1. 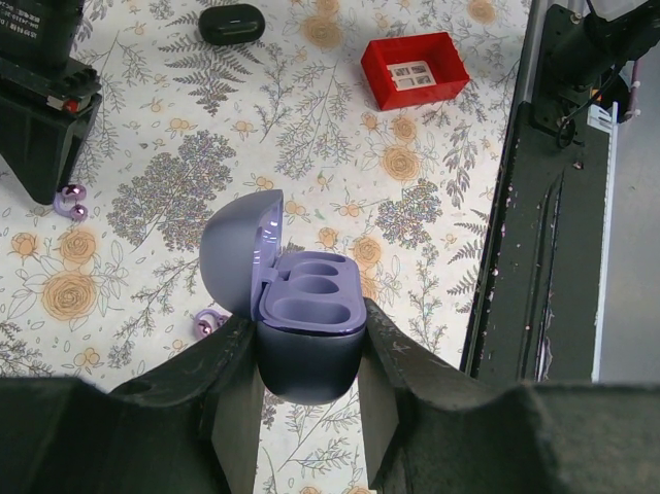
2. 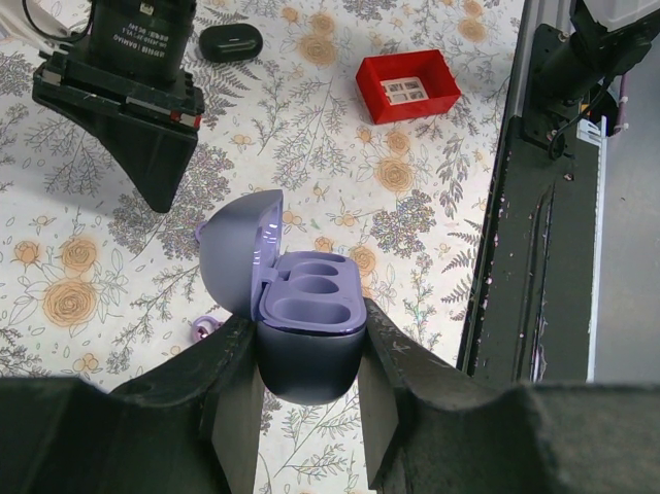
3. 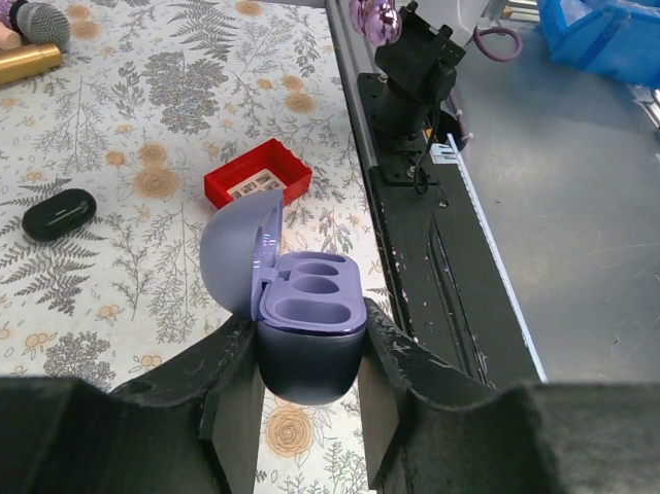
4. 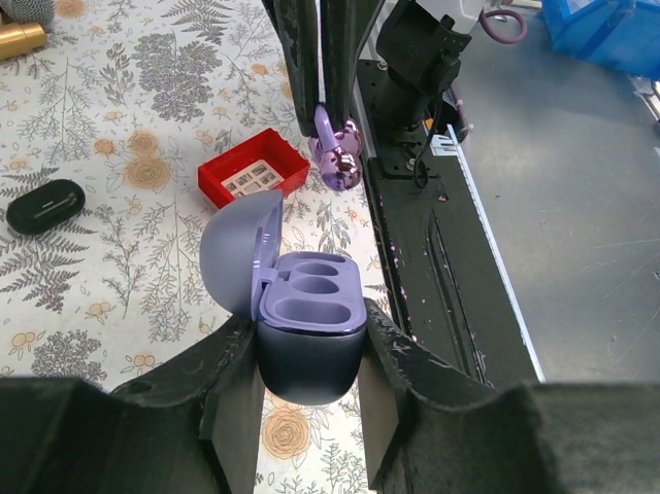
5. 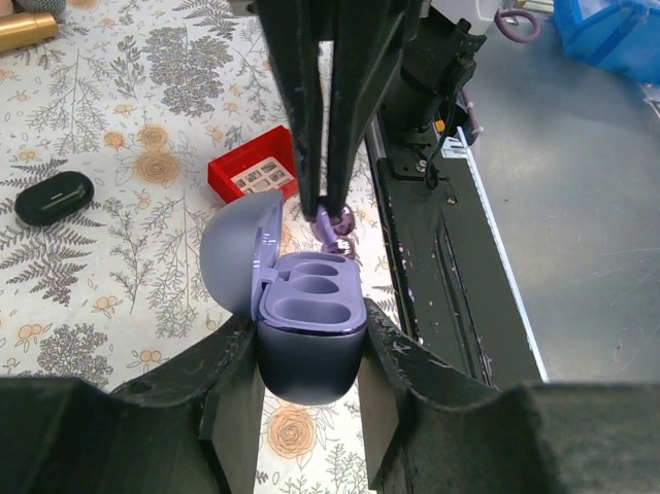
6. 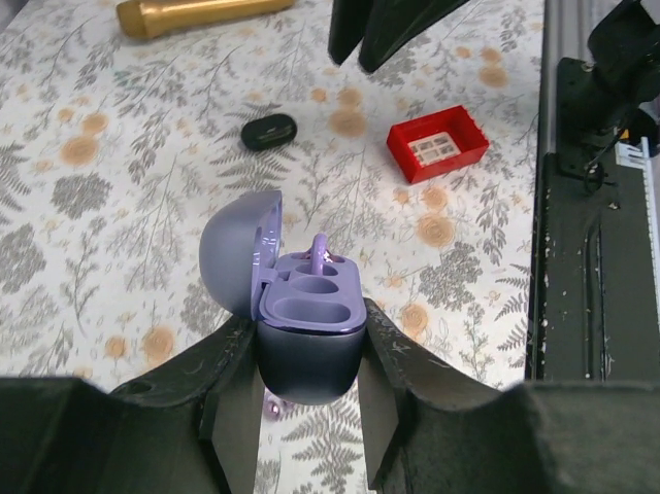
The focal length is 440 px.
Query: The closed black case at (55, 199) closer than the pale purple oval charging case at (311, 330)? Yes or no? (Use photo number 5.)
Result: No.
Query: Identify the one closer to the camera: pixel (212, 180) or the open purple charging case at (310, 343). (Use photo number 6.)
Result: open purple charging case at (310, 343)
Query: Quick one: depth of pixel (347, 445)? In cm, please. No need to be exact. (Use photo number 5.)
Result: 36
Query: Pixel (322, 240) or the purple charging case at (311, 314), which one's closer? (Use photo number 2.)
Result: purple charging case at (311, 314)
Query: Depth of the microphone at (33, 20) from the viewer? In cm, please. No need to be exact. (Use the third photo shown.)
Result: 51
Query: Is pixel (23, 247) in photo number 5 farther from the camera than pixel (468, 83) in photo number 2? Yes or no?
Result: No.
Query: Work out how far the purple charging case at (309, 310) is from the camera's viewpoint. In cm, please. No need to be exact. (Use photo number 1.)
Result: 11
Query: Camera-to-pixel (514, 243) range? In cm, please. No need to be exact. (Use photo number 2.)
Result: 48
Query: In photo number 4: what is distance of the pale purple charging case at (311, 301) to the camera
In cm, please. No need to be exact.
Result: 11
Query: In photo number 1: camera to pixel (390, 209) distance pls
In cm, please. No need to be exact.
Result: 44
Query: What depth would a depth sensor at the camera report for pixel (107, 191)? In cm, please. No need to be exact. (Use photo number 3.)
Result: 45
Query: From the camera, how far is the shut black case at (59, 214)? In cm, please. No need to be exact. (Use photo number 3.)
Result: 40
